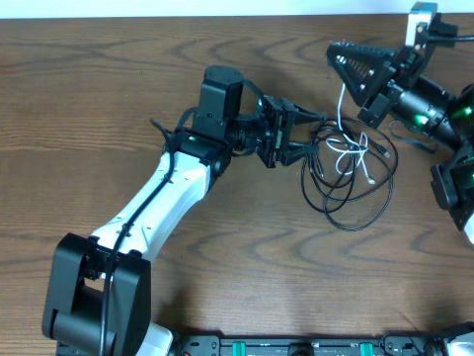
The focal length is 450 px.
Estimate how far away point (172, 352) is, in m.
0.697
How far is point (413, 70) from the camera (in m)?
0.523
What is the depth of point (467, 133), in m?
0.479
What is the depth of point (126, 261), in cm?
43.4
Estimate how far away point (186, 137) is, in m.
0.612
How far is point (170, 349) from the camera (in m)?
0.689
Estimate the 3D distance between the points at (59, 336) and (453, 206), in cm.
44.6
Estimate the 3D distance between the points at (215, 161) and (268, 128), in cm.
12.1
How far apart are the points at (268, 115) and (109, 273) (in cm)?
34.7
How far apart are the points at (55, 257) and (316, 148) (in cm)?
44.4
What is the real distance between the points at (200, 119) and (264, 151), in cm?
13.8
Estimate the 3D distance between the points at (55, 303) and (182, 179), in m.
0.191
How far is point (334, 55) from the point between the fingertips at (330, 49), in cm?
1.1
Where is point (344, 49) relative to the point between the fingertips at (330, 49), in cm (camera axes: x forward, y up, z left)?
-1.5, -0.4, -1.4
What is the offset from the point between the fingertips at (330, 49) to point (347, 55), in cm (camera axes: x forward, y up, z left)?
-1.5, -1.1, -1.8
